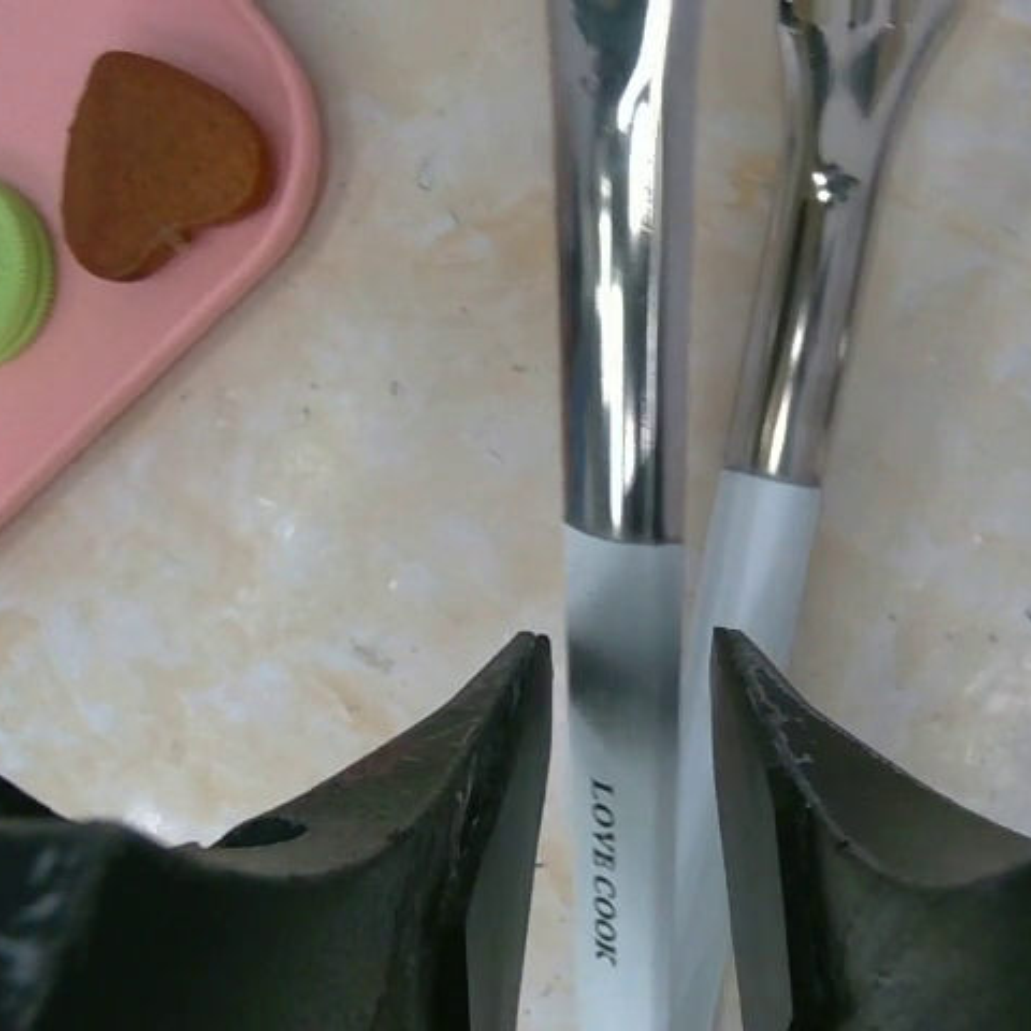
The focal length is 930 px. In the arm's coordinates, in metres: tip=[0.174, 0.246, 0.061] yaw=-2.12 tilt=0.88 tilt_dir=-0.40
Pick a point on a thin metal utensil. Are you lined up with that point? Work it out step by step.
Thin metal utensil: pixel (860, 44)
Spot straight below the gripper: (631, 649)
Error right in the picture ≈ 0.038 m
Error up in the picture ≈ 0.117 m
Picture right, in the arm's axes = (cos(yaw), sin(yaw)) = (cos(-2.12), sin(-2.12)) = (-0.522, -0.853)
Picture up, in the arm's axes = (-sin(yaw), cos(yaw)) = (0.853, -0.522)
Move = error right × picture right + error up × picture up = 0.038 × (-0.522, -0.853) + 0.117 × (0.853, -0.522) = (0.080, -0.093) m
Target = tip + move = (0.174, 0.246) + (0.080, -0.093) = (0.254, 0.153) m
Distance to move = √(0.080² + (-0.093)²) = 0.123 m
Lined up (within 0.02 m)? 0.123 ≥ 0.02, so no
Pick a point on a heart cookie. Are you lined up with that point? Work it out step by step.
Heart cookie: pixel (170, 166)
Spot straight below the gripper: (631, 649)
Error right in the picture ≈ -0.108 m
Error up in the picture ≈ 0.097 m
Picture right, in the arm's axes = (cos(yaw), sin(yaw)) = (cos(-2.12), sin(-2.12)) = (-0.522, -0.853)
Picture up, in the arm's axes = (-sin(yaw), cos(yaw)) = (0.853, -0.522)
Move = error right × picture right + error up × picture up = -0.108 × (-0.522, -0.853) + 0.097 × (0.853, -0.522) = (0.139, 0.041) m
Target = tip + move = (0.174, 0.246) + (0.139, 0.041) = (0.313, 0.287) m
Distance to move = √(0.139² + 0.041²) = 0.145 m
Lined up (within 0.02 m)? 0.145 ≥ 0.02, so no
